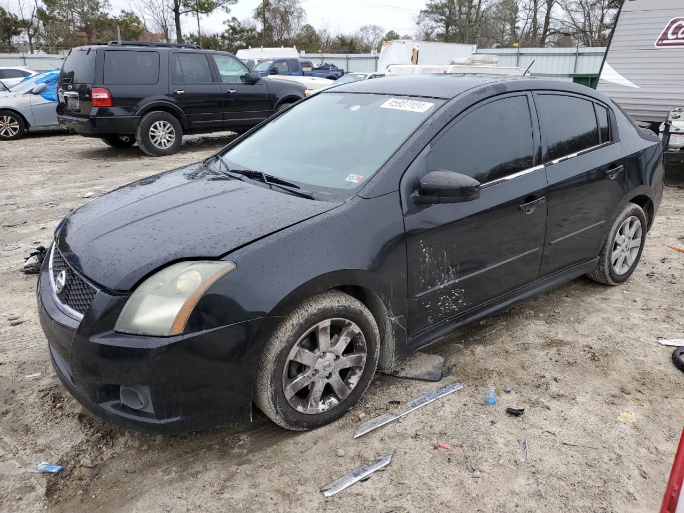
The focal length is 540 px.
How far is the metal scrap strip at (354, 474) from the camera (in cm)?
239.1
